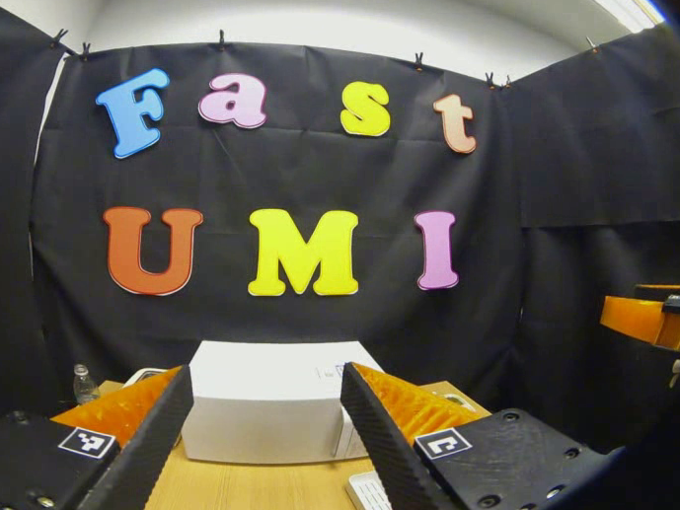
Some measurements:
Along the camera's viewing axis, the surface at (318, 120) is 36 inches out.
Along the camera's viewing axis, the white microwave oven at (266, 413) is 18 inches out.
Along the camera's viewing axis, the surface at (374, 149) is 38 inches out.
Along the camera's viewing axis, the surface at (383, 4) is 40 inches out.
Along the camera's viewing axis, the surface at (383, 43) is 40 inches out.
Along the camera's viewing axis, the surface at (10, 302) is 19 inches out.
